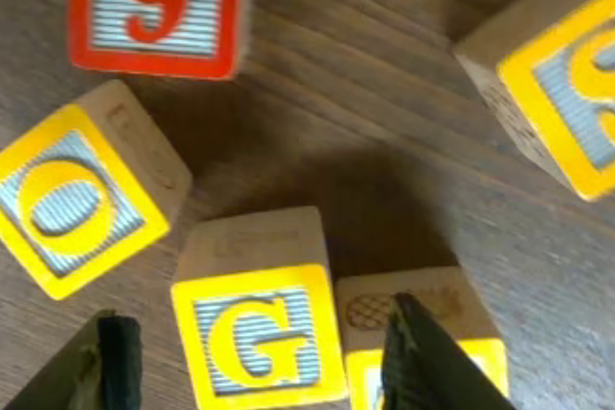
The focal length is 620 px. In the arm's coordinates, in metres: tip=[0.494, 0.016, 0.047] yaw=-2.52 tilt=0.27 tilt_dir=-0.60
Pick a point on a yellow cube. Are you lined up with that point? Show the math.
Yellow cube: pixel (76, 195)
Going straight down, the gripper lands at: (245, 275)
Gap right in the picture ≈ -0.033 m
Gap up in the picture ≈ 0.015 m
Picture right, in the arm's axes = (cos(yaw), sin(yaw)) = (cos(-2.52), sin(-2.52)) = (-0.813, -0.582)
Picture up, in the arm's axes = (-sin(yaw), cos(yaw)) = (0.582, -0.813)
Move = gap right × picture right + gap up × picture up = -0.033 × (-0.813, -0.582) + 0.015 × (0.582, -0.813) = (0.036, 0.007) m
Target = tip + move = (0.494, 0.016) + (0.036, 0.007) = (0.530, 0.023) m
Length of the move = √(0.036² + 0.007²) = 0.037 m
Lined up (within 0.02 m)? 0.037 ≥ 0.02, so no
